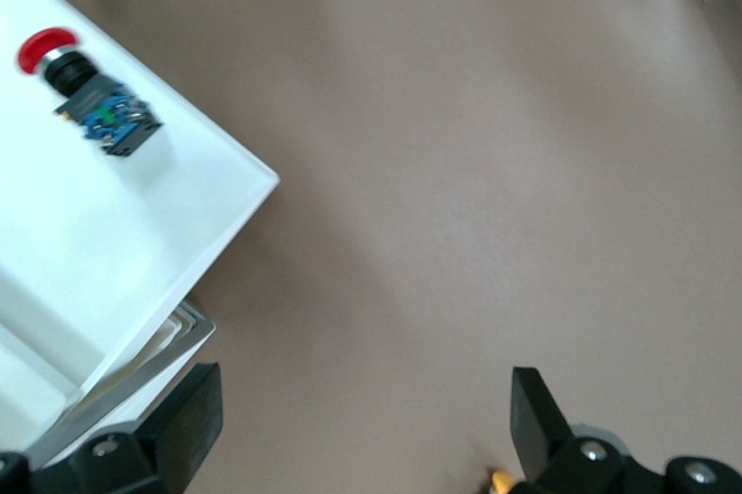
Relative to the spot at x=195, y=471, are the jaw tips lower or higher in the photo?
higher
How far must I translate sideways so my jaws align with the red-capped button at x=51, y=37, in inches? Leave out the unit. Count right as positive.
-7.7
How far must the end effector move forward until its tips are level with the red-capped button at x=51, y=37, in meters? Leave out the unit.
0.145
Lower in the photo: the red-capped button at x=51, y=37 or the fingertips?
the fingertips
